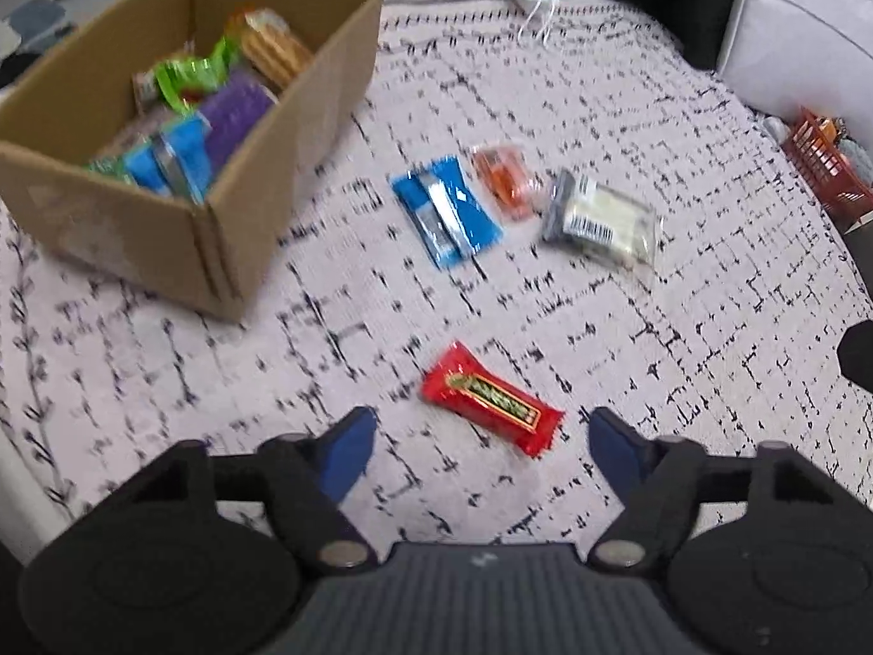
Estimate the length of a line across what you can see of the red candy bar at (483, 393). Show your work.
Physical size ≈ 6.9 cm
Endpoints: (430, 365), (554, 431)
Size in the image = √((554 - 430)² + (431 - 365)²) = 140 px
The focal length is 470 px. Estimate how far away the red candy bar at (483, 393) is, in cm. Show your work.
Distance from the camera = focal length × physical size / size in the image = 470 × 6.9 / 140 = 23.2 cm
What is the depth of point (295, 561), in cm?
5.6
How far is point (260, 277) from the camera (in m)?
0.212
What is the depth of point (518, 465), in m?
0.226
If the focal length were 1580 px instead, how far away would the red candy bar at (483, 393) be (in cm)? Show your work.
Distance from the camera = focal length × physical size / size in the image = 1580 × 6.9 / 140 = 77.9 cm
